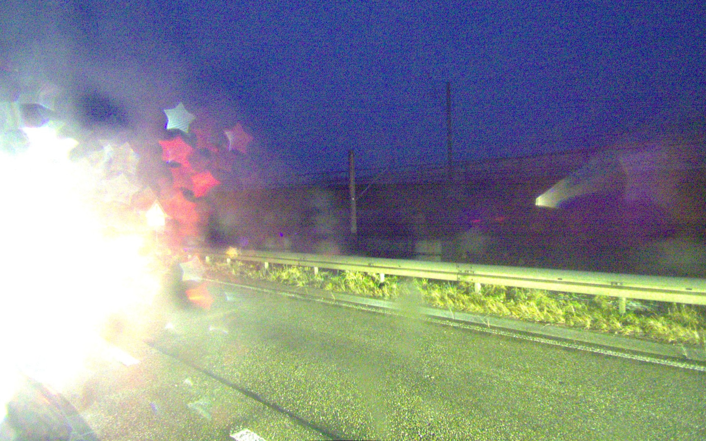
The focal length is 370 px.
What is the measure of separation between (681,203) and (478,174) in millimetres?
12147

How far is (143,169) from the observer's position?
15.8 m

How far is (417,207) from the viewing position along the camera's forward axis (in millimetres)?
21432

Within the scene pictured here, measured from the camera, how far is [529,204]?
56.6ft

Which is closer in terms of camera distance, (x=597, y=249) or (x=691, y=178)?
(x=691, y=178)

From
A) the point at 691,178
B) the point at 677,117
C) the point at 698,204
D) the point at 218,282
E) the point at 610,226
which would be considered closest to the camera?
the point at 218,282

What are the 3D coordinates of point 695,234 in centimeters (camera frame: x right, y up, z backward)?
(1668, -69, -1759)

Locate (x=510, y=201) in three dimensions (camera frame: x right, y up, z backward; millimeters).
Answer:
(7691, 836, -17346)

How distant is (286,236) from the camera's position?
107 ft

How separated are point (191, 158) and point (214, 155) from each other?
29.2 meters

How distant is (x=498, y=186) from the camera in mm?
16365

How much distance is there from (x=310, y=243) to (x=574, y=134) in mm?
25104

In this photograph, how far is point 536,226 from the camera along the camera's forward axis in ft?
73.9

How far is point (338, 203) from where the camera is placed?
81.4 ft

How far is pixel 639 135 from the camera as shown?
18836 mm

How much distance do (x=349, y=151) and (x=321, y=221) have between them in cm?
2249

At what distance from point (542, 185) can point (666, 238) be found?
347 inches

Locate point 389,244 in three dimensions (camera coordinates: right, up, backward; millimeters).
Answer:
(3527, -2025, -30552)

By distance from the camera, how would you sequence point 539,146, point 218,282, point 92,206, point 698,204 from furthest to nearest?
1. point 92,206
2. point 539,146
3. point 698,204
4. point 218,282

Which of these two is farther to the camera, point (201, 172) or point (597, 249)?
point (597, 249)

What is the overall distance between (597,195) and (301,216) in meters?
29.0

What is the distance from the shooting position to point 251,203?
3059cm

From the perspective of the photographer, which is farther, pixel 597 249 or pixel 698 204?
pixel 597 249
